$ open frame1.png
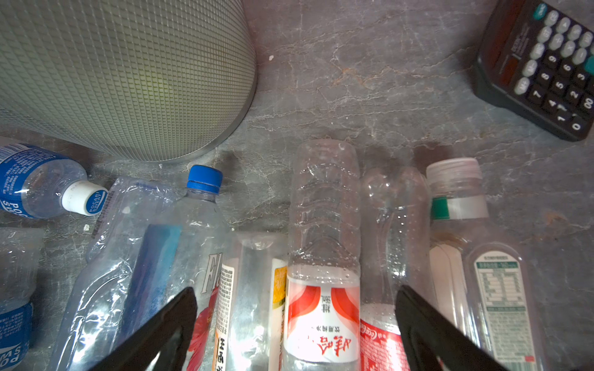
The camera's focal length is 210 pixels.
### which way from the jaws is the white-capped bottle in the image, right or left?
Right

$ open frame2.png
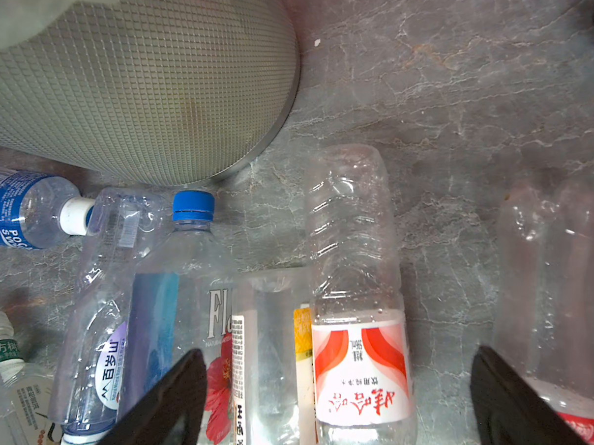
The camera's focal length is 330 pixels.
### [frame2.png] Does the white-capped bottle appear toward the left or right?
Left

